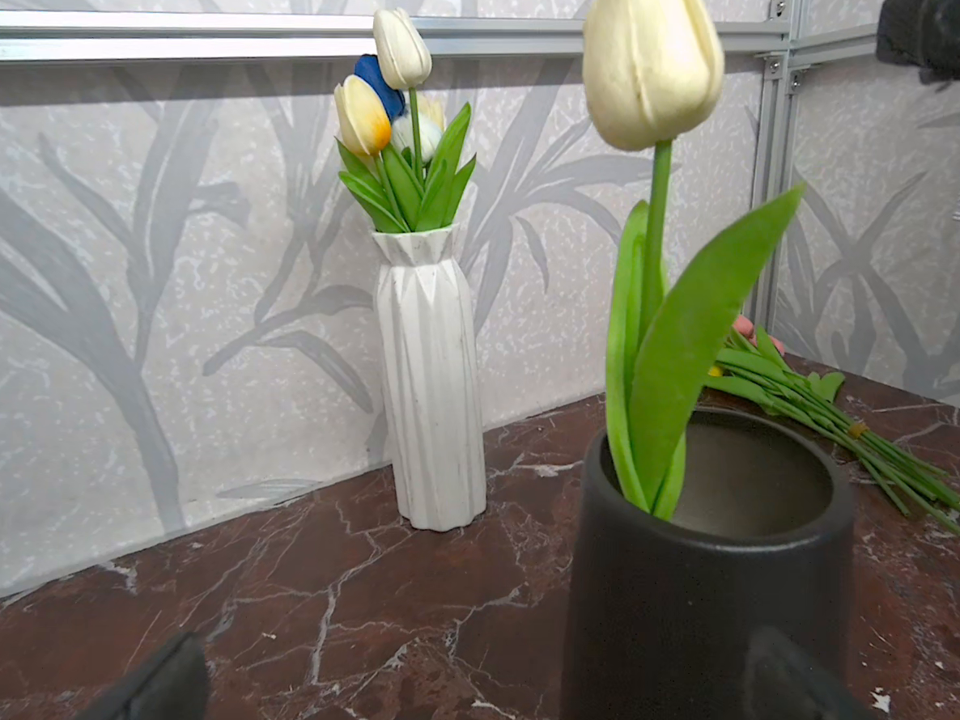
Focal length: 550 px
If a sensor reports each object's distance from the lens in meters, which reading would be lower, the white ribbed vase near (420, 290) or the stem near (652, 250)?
The stem

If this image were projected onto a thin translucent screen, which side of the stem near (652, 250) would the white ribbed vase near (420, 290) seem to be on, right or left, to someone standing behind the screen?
Right

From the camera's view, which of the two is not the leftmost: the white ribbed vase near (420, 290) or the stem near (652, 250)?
The stem

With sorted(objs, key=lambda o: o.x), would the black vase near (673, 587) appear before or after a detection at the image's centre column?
After

